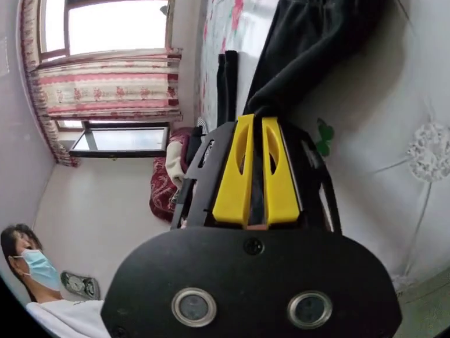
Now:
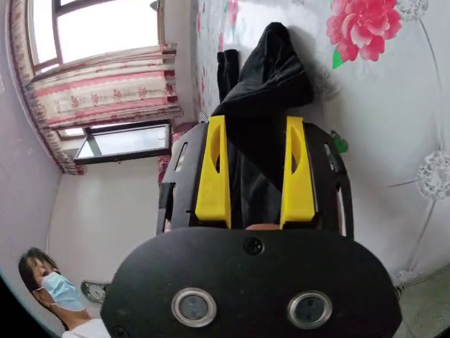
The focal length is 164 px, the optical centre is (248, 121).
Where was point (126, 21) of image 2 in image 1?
[136, 21]
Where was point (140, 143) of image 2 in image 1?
[137, 143]
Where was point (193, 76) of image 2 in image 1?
[196, 82]
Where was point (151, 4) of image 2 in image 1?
[161, 8]
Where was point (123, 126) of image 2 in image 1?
[122, 124]
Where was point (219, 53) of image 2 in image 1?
[220, 55]
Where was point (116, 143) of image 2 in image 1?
[113, 141]
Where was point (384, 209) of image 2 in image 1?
[371, 200]
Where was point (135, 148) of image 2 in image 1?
[132, 147]
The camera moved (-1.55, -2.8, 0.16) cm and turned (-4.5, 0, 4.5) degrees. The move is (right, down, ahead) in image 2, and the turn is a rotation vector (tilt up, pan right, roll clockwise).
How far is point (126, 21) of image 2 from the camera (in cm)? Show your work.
In image 1: (136, 21)
Lens distortion: too large to triangulate
Estimated depth ≈ 129.5 cm
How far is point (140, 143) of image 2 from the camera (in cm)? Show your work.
In image 1: (137, 143)
Lens distortion: too large to triangulate
Estimated depth ≈ 177.1 cm
